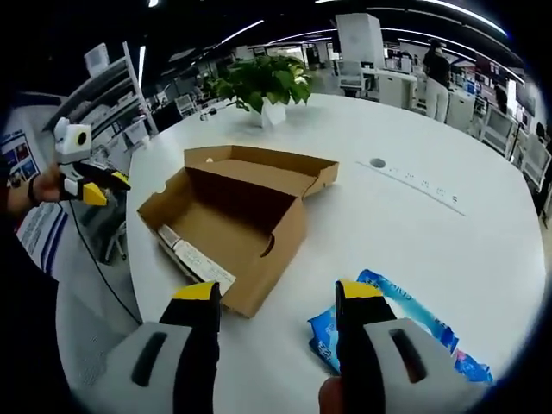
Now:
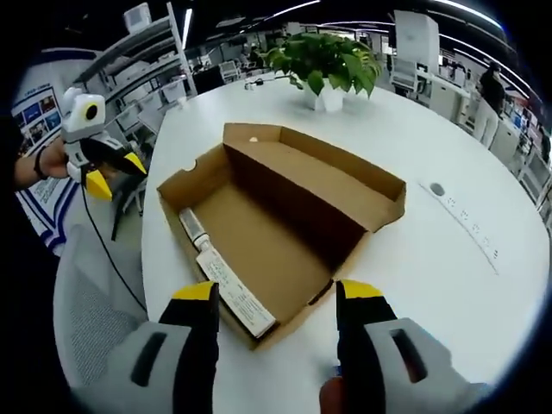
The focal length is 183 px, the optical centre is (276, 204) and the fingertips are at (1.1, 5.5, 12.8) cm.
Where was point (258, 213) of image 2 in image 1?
[220, 217]
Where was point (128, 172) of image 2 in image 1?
[115, 191]
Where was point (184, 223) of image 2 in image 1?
[163, 236]
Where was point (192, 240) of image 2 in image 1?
[171, 246]
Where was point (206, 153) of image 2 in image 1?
[173, 177]
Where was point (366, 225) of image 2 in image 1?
[296, 193]
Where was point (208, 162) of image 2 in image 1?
[175, 184]
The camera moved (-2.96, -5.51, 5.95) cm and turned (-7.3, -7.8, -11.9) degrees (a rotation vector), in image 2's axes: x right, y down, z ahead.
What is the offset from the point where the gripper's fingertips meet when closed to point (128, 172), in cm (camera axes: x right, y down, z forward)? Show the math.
In image 1: (115, 191)
Lens distortion: too large to triangulate
Depth ≈ 19.6 cm
Right of the camera ≈ -21.5 cm
Down from the camera ≈ -4.6 cm
Offset = (right, down, depth) - fingertips = (-21.5, -4.6, 19.6) - (1.1, 5.5, 12.8) = (-22.6, -10.1, 6.8) cm
Between the fingers? no
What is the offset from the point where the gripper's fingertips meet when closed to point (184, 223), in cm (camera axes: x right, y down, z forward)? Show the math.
In image 1: (163, 236)
Lens distortion: large, but it has little effect on this depth
Without the rotation = (163, 236) rotated by (7.3, 7.8, 11.9) degrees = (194, 191)
Shift in y = 191 - 223 = -32 px
Pixels from centre = 191 - 204 = -13 px
Depth = (focal length × move down - pixels from centre × move ahead) / shift = (183 × (-5.51) - (-13) × 5.95) / (-32) = (-1008.33 - (-77.35)) / (-32) = -930.98 / (-32) = 29.1 cm
Right of the camera ≈ -16.3 cm
Down from the camera ≈ 3.4 cm
Offset = (right, down, depth) - fingertips = (-16.3, 3.4, 29.1) - (1.1, 5.5, 12.8) = (-17.4, -2.1, 16.3) cm
Between the fingers? no
